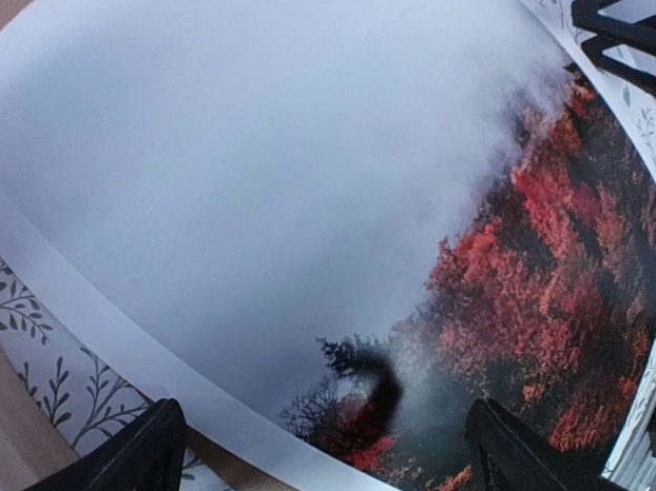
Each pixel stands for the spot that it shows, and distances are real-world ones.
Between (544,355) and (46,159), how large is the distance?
0.214 metres

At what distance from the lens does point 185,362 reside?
0.099 metres

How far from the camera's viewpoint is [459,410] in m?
0.124

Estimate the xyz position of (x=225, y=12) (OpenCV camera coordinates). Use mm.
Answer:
(-39, -89, 114)

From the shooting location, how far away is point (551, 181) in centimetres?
15.3

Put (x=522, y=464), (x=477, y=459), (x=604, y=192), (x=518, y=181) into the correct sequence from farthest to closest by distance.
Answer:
(x=604, y=192) → (x=518, y=181) → (x=477, y=459) → (x=522, y=464)

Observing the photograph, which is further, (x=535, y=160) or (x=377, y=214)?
(x=535, y=160)

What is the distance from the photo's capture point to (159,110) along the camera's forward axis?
0.104 meters

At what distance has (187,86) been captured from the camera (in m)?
0.107

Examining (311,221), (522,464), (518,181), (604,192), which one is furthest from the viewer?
(604,192)

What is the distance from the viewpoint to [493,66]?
151 mm

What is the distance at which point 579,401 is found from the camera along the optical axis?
0.148 metres

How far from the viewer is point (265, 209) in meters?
0.111

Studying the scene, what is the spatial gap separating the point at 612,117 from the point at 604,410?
195 millimetres

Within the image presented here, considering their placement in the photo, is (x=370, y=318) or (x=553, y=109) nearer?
(x=370, y=318)

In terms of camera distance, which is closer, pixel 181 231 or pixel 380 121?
pixel 181 231

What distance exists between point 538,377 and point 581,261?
0.065 m

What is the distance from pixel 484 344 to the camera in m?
0.130

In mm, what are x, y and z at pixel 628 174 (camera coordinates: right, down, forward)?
(207, -48, 185)

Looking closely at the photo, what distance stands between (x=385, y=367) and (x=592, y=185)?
15.9cm

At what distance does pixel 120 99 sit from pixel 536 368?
19.8cm

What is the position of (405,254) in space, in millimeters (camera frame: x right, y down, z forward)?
(27, 3, 124)

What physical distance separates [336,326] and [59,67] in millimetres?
135
